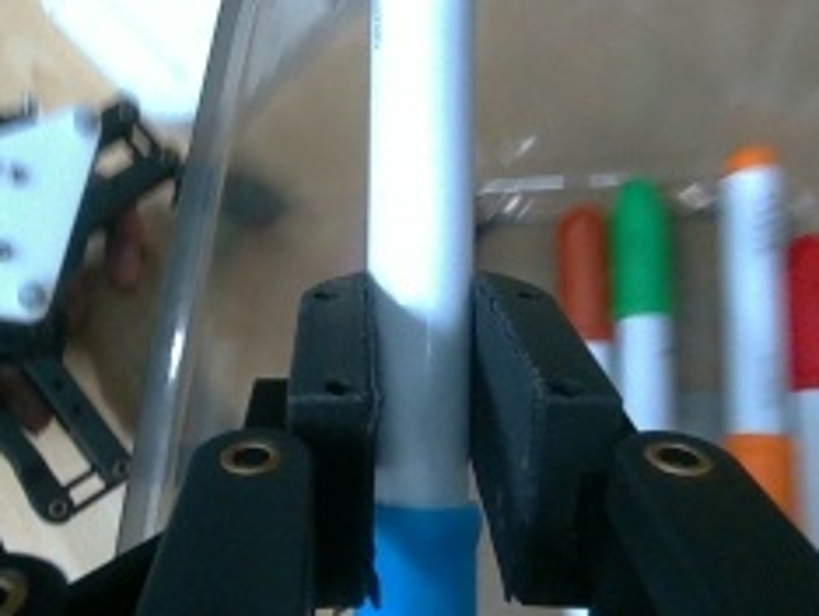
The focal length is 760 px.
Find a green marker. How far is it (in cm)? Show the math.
Pixel: (642, 225)
Edge pixels: (613, 305), (669, 303)
Size in the image = √((669 - 613)² + (305 - 303)²) = 56 px
Physical size ≈ 1.6 cm
Depth = focal length × physical size / size in the image = 760 × 1.6 / 56 = 21.7 cm
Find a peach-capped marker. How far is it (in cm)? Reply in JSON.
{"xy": [750, 190], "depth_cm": 22.7}
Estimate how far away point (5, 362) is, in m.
0.24
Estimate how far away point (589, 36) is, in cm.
28.2
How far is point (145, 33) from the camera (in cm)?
35.8
